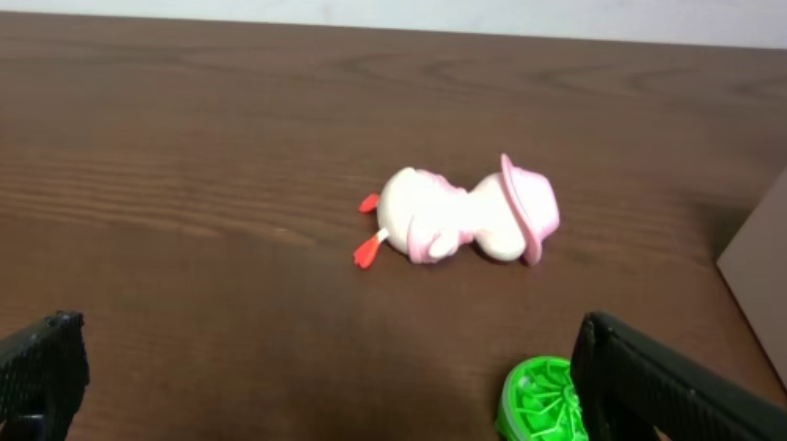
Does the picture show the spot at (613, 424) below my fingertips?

yes

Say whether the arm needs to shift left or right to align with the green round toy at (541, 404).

right

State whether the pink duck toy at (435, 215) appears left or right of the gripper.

right

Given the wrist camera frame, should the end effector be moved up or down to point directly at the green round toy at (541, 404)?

down

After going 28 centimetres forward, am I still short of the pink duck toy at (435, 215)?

no

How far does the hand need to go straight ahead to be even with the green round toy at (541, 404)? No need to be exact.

8 centimetres

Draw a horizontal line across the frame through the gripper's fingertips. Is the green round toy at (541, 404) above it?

no

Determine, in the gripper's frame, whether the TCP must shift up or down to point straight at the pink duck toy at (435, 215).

down

